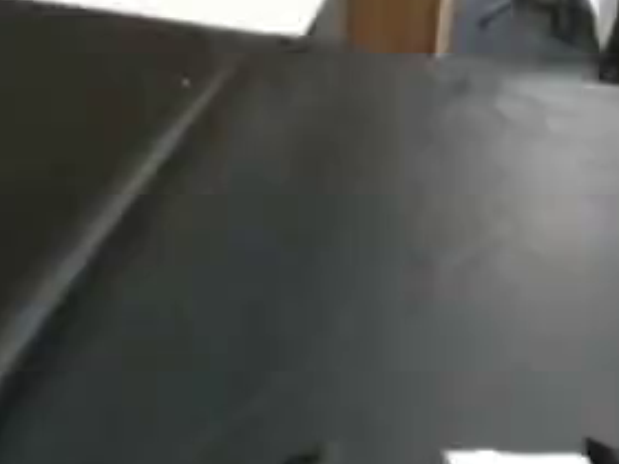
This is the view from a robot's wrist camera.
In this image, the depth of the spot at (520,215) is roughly 0.38 metres.
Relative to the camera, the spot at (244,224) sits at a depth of 0.37 metres.
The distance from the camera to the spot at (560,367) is 0.28 metres.
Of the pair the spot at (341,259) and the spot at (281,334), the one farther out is the spot at (341,259).
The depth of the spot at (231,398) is 0.27 metres.
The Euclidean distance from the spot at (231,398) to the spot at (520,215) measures 0.19 metres.
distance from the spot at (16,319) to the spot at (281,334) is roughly 0.10 metres
